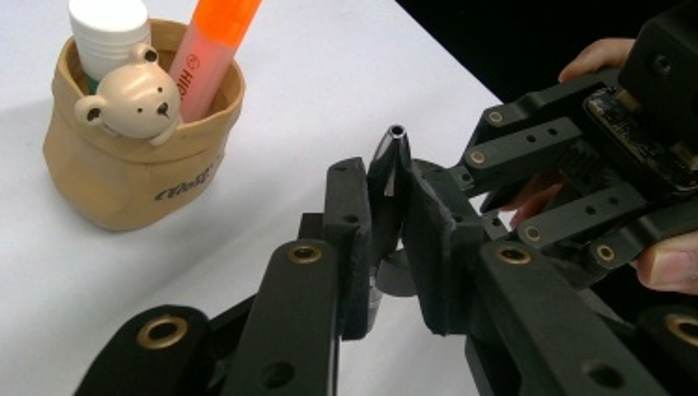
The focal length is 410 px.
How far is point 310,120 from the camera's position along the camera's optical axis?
320mm

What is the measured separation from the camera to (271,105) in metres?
0.310

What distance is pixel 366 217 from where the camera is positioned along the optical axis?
3.46 inches

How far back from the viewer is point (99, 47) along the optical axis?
5.76 inches

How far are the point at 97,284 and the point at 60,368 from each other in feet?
0.124

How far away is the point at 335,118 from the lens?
1.097ft

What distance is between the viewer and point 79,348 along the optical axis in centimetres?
17.9

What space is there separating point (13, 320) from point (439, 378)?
22.1 cm

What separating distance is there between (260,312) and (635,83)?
0.151 m

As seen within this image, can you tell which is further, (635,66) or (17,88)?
(17,88)

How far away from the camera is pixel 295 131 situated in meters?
0.307

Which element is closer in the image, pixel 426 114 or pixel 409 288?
pixel 409 288

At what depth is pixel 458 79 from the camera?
1.543ft

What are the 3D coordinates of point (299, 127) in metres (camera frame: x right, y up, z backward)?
(-0.038, 0.054, -0.310)

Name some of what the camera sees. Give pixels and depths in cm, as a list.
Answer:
- pouch [129, 176]: 17.7 cm

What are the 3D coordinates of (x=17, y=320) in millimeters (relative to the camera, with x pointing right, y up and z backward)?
(-141, -52, -175)

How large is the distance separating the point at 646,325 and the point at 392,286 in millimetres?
73

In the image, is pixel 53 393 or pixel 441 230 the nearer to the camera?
pixel 441 230
